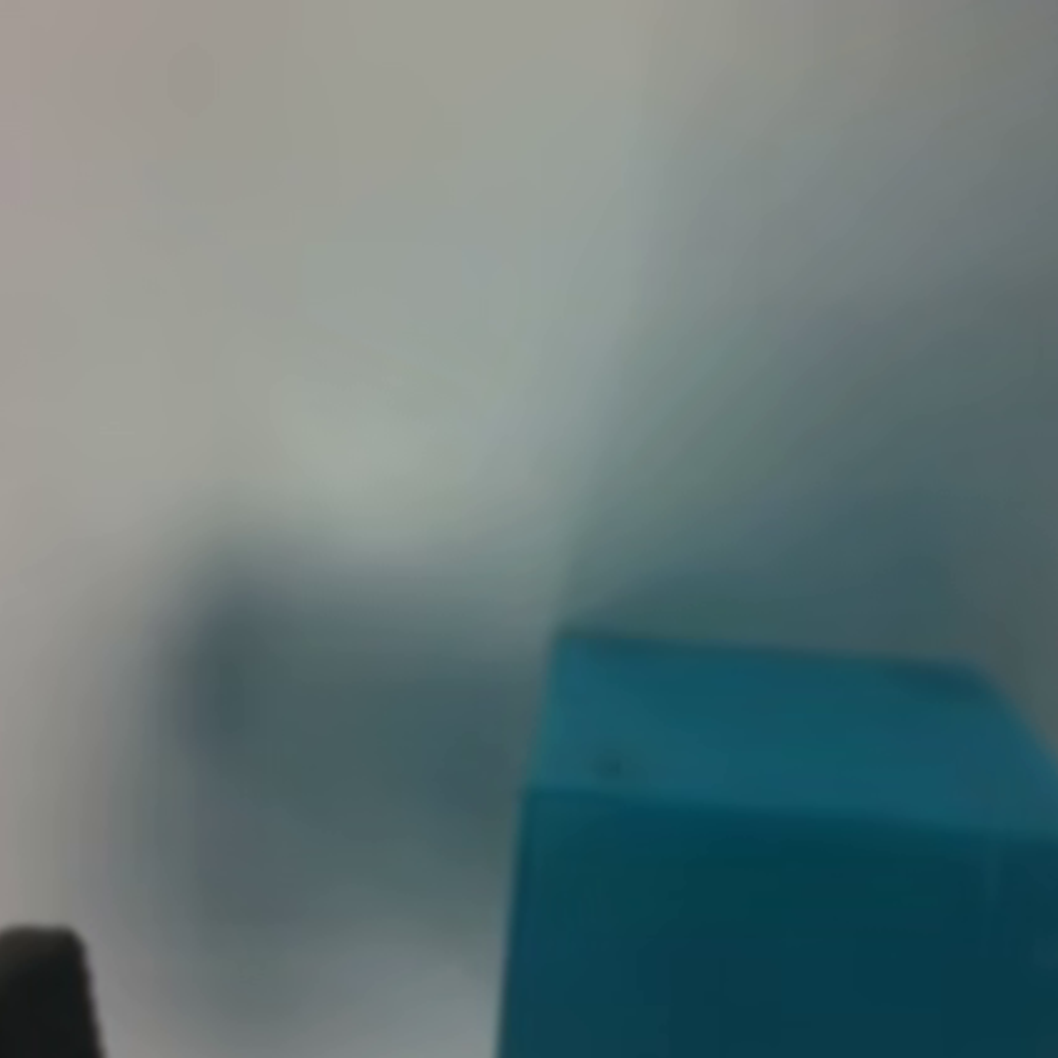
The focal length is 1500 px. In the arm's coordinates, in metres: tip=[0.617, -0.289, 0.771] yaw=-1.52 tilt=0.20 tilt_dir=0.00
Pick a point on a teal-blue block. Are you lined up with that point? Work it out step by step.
Teal-blue block: pixel (794, 922)
Going straight down, the gripper lands at: (674, 994)
Offset right in the image ≈ 0.007 m
Offset up in the image ≈ 0.014 m
Image right, in the arm's axes = (cos(yaw), sin(yaw)) = (cos(-1.52), sin(-1.52)) = (0.051, -0.999)
Image up, in the arm's axes = (-sin(yaw), cos(yaw)) = (0.999, 0.051)
Move = offset right · image right + offset up · image up = 0.007 · (0.051, -0.999) + 0.014 · (0.999, 0.051) = (0.014, -0.006) m
Goal = tip + move = (0.617, -0.289) + (0.014, -0.006) = (0.631, -0.295) m
Length of the move = √(0.014² + (-0.006)²) = 0.015 m
Lined up (within 0.02 m)? 0.015 < 0.02, so yes
